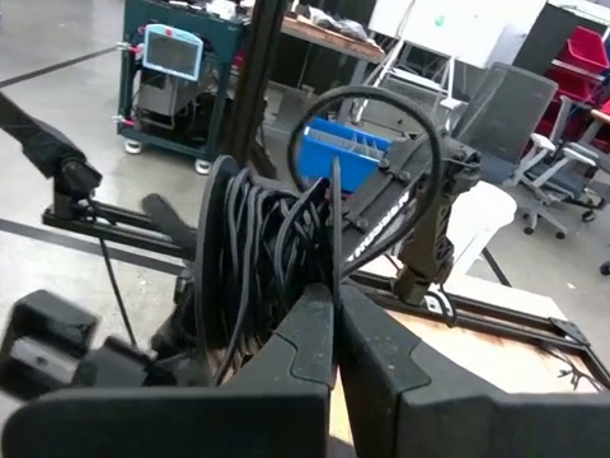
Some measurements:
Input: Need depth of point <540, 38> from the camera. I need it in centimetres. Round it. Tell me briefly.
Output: Seen from the camera, point <540, 38> lies at a depth of 419 cm.
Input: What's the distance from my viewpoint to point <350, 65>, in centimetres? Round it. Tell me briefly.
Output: From where the picture was taken, point <350, 65> is about 313 cm away.
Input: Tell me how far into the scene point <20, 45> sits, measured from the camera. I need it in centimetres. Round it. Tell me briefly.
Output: Looking through the camera, point <20, 45> is about 359 cm away.
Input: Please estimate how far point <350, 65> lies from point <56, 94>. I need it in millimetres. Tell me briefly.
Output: A string stretched from point <350, 65> to point <56, 94> would measure 2196 mm.
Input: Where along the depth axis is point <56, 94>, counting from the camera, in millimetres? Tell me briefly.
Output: From the viewpoint of this photo, point <56, 94> is 2975 mm away.
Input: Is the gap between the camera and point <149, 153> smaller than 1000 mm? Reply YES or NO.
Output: NO
